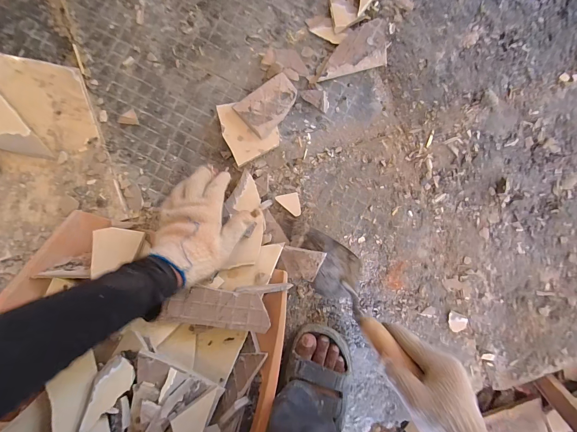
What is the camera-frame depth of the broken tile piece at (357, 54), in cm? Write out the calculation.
Opposite edges: (317, 78), (387, 60)
True size across the line of sight ~ 12.5 cm
Size in the image = sqrt((387 - 317)**2 + (78 - 60)**2) = 72 px
Focal length ~ 280 px
Distance = focal length * true size / size in the image = 280 * 12.5 / 72 = 48.6 cm
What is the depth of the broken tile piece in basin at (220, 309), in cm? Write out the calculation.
Opposite edges: (163, 304), (269, 318)
True size across the line of sight ~ 15.5 cm
Size in the image = sqrt((269 - 163)**2 + (318 - 304)**2) = 107 px
Distance = focal length * true size / size in the image = 280 * 15.5 / 107 = 40.6 cm
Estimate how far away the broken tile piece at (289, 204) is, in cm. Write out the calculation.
Opposite edges: (275, 200), (299, 200)
True size across the line of sight ~ 4.2 cm
Size in the image = 299 - 275 = 24 px
Distance = focal length * true size / size in the image = 280 * 4.2 / 24 = 49.0 cm
